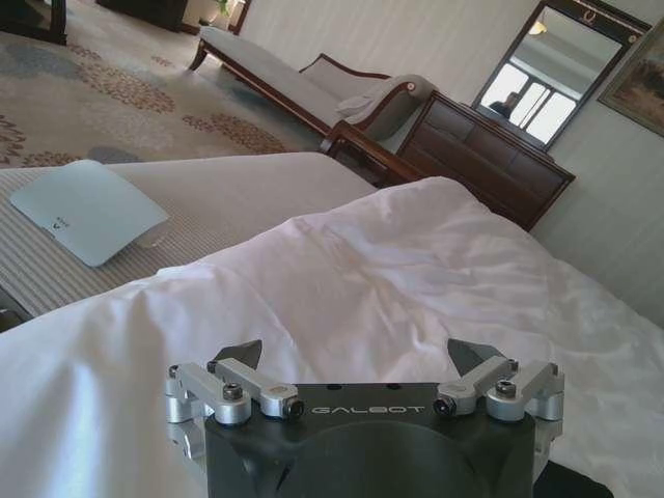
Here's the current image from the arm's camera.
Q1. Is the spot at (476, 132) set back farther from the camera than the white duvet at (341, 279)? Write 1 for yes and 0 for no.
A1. 1

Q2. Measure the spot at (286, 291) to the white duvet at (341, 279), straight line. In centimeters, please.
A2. About 12.3 cm.

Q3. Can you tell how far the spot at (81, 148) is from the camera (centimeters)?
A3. About 165.5 cm.

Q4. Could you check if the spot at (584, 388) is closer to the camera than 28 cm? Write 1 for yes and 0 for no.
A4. 0

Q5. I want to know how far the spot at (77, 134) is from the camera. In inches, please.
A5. About 68.3 in.

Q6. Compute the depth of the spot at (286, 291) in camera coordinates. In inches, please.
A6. About 17.8 in.

